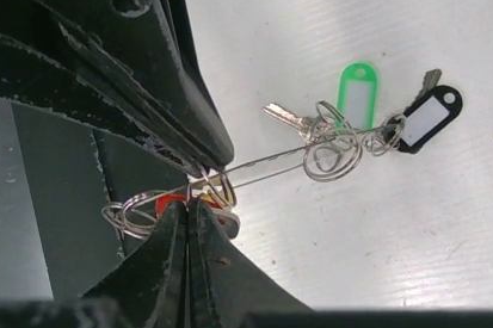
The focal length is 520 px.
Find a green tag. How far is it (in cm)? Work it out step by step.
Pixel: (358, 79)
Edges: (353, 126), (361, 62)
Apparent span = sqrt((361 - 353)**2 + (126 - 62)**2) = 64 px
Real span ~ 4.0 cm
Depth = focal length * real span / apparent span = 520 * 4.0 / 64 = 32.5 cm
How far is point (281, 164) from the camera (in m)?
0.334
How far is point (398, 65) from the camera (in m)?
0.312
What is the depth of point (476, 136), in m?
0.295
